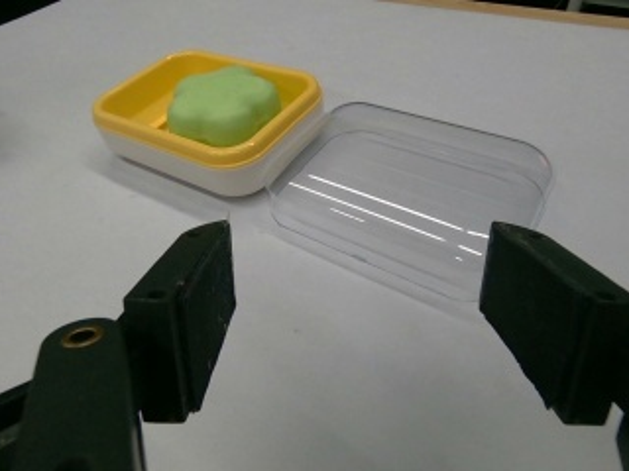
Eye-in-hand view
In this image, the depth of the green flower-shaped soap at (x=223, y=104) is roughly 0.231 m.
The yellow soap dish at (x=132, y=101) lies at roughly 0.286 m from the camera.
The range from the camera to pixel (x=30, y=146) is 0.313 m.
The scene depth at pixel (x=284, y=214) is 0.232 m.
Pixel (x=61, y=299) is at a depth of 0.210 m.
The scene depth at pixel (x=173, y=358) is 0.069 m.
Measured from the camera, pixel (x=504, y=265) is 0.090 m away.
The distance between the camera and pixel (x=118, y=289) comes out to 0.211 m.
